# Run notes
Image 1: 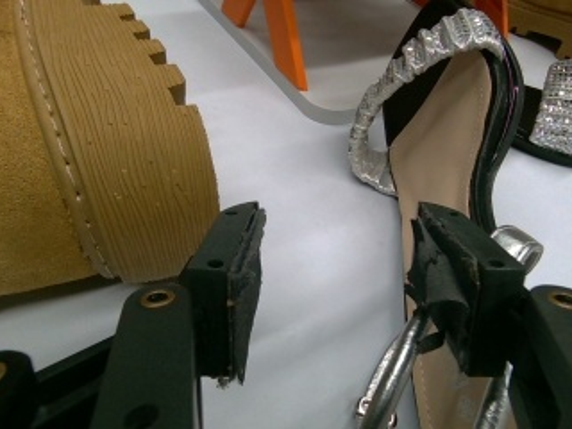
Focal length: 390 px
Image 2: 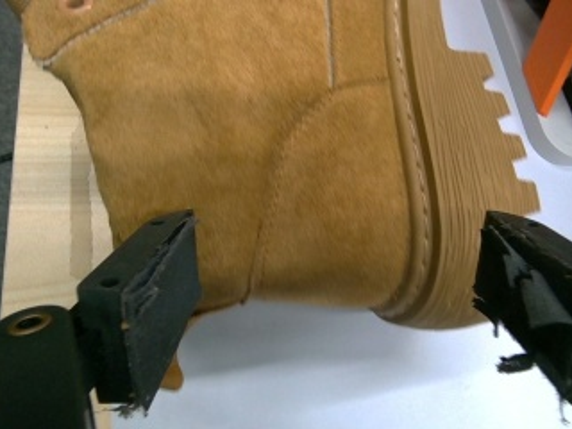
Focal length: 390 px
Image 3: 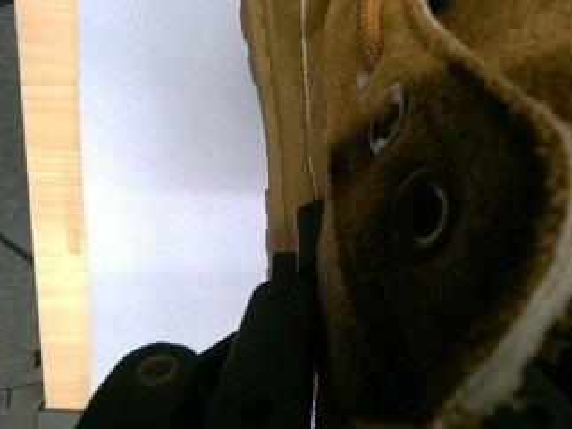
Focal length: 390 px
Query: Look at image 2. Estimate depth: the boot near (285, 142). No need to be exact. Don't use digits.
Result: Eleven centimetres
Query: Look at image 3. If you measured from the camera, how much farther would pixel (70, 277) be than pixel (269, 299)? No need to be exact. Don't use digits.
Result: Twenty-six centimetres
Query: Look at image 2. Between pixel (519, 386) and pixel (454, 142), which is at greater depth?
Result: Pixel (519, 386)
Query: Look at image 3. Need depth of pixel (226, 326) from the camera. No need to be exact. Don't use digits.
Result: Thirty-five centimetres
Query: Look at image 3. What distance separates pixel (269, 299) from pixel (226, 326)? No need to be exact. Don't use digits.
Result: Twenty-nine centimetres
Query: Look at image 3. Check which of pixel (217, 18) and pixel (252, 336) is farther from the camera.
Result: Pixel (217, 18)
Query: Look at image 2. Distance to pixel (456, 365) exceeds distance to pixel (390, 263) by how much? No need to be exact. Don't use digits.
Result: Seven centimetres
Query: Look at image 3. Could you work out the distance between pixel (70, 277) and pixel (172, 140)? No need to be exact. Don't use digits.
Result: Fifteen centimetres
